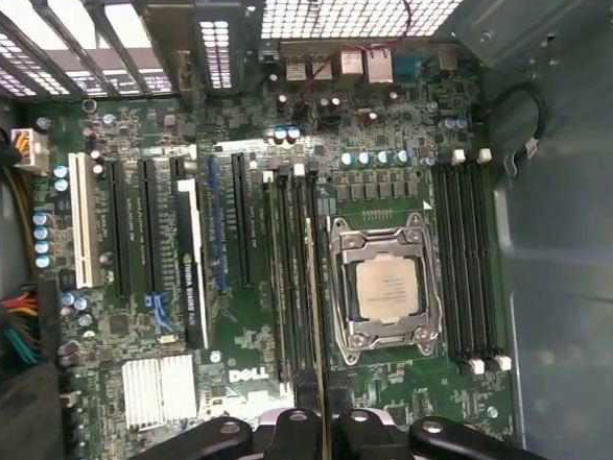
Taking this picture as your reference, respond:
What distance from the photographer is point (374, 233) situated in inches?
11.48

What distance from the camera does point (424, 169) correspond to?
0.30 m

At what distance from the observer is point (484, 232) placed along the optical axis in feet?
1.00

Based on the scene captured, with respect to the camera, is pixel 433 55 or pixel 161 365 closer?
pixel 161 365

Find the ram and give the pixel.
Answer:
(314,317)

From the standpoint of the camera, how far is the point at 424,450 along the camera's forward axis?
101 mm

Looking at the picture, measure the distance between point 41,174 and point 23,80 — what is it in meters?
0.06

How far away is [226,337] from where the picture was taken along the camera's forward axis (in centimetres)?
27.8

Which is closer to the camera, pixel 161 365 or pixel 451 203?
pixel 161 365

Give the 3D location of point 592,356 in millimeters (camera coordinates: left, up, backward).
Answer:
(-161, -71, -234)

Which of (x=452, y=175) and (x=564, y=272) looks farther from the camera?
(x=452, y=175)

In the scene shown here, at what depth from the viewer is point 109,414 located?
0.27 meters

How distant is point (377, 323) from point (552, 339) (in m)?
0.11

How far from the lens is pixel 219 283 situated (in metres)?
0.28

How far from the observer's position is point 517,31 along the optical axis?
0.23 metres

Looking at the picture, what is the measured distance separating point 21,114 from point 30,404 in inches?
7.08

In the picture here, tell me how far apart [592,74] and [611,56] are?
14 mm

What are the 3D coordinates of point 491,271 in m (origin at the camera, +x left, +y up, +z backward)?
(-0.136, -0.031, -0.307)
